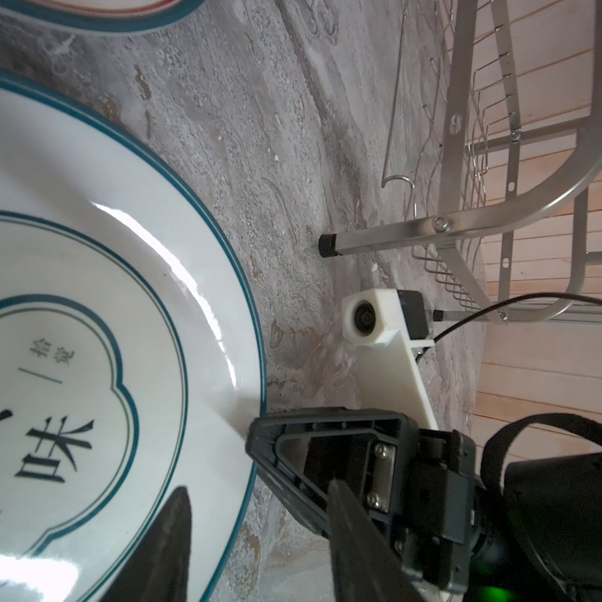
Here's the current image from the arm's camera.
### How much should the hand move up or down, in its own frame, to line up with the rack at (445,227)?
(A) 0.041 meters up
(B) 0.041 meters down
A

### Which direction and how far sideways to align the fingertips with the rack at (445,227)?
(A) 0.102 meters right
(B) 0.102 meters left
A

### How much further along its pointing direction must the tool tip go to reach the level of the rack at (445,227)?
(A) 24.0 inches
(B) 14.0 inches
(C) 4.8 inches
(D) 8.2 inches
C

